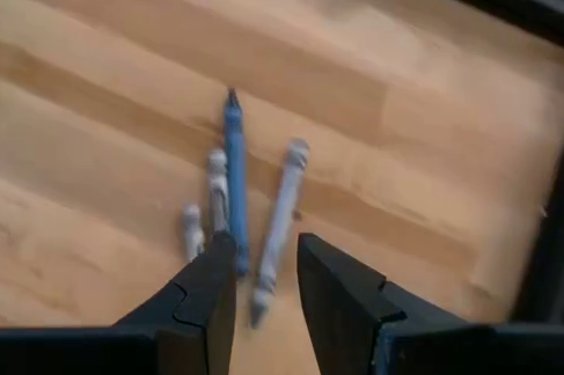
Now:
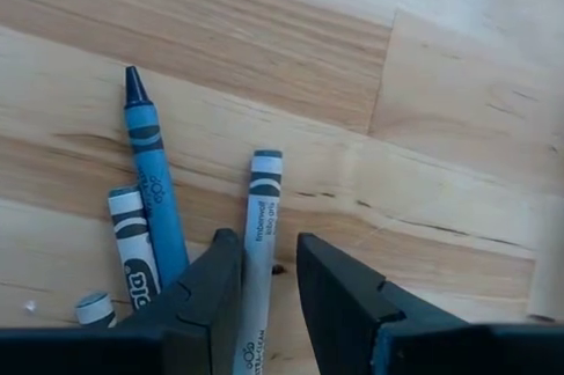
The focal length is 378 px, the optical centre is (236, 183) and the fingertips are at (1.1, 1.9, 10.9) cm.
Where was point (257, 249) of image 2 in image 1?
[287, 197]
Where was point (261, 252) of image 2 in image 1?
[288, 201]
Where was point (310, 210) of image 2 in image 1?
[323, 183]
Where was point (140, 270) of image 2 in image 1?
[220, 196]
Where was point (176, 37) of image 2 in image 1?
[258, 75]
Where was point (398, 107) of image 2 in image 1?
[389, 131]
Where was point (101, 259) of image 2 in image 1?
[198, 186]
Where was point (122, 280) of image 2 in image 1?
[208, 198]
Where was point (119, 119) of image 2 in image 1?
[220, 114]
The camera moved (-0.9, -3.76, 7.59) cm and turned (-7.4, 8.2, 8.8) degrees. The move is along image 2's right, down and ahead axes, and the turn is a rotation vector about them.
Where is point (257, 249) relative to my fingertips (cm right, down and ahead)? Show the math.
Match in image 1: (287, 197)
Lens distortion: small
With the camera's turn undone = (287, 197) rotated by (7.4, -8.2, -8.8) degrees = (231, 144)
Parallax in y = 144 − 249 = -105 px
Pixels from centre = 144 − 183 = -39 px
Depth = (focal length × move down − pixels from centre × move ahead) / parallax = (378 × (-3.76) − (-39) × 7.59) / (-105) = (-1421.28 − (-296.01)) / (-105) = -1125.27 / (-105) = 10.7 cm
Right of the camera = (x − centre x) × depth / focal length = (257 − 236) × 10.7 / 378 = 0.6 cm
Down from the camera = (y − centre y) × depth / focal length = (249 − 183) × 10.7 / 378 = 1.9 cm
Offset = (right, down, depth) − fingertips = (0.6, 1.9, 10.7) − (1.1, 1.9, 10.9) = (-0.5, 0.0, -0.2) cm
If I closed now, would that point be between the fingertips? yes
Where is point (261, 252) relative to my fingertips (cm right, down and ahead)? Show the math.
Match in image 1: (288, 201)
Lens distortion: small
With the camera's turn undone = (288, 201) rotated by (7.4, -8.2, -8.8) degrees = (232, 148)
Parallax in y = 148 − 252 = -104 px
Pixels from centre = 148 − 183 = -35 px
Depth = (focal length × move down − pixels from centre × move ahead) / parallax = (378 × (-3.76) − (-35) × 7.59) / (-104) = (-1421.28 − (-265.65)) / (-104) = -1155.63 / (-104) = 11.1 cm
Right of the camera = (x − centre x) × depth / focal length = (261 − 236) × 11.1 / 378 = 0.7 cm
Down from the camera = (y − centre y) × depth / focal length = (252 − 183) × 11.1 / 378 = 2.0 cm
Offset = (right, down, depth) − fingertips = (0.7, 2.0, 11.1) − (1.1, 1.9, 10.9) = (-0.4, 0.1, 0.2) cm
If I closed now, would that point be between the fingertips? yes
